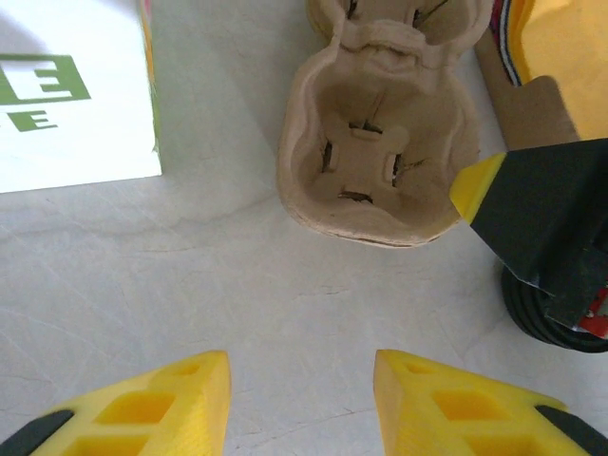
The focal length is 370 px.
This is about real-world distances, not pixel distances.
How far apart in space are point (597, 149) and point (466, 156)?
0.083 meters

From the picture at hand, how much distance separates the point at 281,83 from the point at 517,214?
6.82 inches

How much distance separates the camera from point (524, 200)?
14.6 centimetres

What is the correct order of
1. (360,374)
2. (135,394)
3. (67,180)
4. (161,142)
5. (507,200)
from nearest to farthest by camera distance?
(135,394) → (507,200) → (67,180) → (161,142) → (360,374)

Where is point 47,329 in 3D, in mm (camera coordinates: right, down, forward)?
(-138, 55, 202)

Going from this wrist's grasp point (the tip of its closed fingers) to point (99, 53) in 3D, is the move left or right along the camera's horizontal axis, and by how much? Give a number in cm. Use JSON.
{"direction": "left", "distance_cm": 4.9}

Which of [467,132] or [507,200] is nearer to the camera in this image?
[507,200]

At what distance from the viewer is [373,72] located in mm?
211

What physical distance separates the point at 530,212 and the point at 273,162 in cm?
15.4

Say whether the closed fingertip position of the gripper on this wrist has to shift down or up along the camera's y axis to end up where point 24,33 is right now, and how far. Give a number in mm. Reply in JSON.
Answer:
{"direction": "up", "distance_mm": 76}

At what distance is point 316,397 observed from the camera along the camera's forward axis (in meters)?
0.241

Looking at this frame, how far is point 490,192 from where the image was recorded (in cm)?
15.9

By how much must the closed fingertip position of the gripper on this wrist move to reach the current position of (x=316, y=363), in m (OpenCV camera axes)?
(0.011, 0.052, 0.150)

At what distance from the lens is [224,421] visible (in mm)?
87

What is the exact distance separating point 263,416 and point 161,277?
10.6 cm

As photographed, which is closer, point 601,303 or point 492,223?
point 601,303

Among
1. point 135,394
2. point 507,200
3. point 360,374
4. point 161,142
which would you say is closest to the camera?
point 135,394

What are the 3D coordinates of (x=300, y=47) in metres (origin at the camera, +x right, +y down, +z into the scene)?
(0.002, -0.128, 0.261)

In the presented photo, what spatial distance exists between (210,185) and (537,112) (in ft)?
0.787

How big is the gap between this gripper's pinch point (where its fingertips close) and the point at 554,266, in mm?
106

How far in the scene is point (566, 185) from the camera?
0.135 metres

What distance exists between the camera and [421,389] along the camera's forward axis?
0.069 m

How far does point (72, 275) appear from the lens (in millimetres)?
208

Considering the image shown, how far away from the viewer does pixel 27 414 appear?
0.196m

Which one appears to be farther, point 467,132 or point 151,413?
point 467,132

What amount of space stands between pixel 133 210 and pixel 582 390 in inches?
14.63

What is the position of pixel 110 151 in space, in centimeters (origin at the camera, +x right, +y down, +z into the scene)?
(-8.0, -3.3, 15.8)
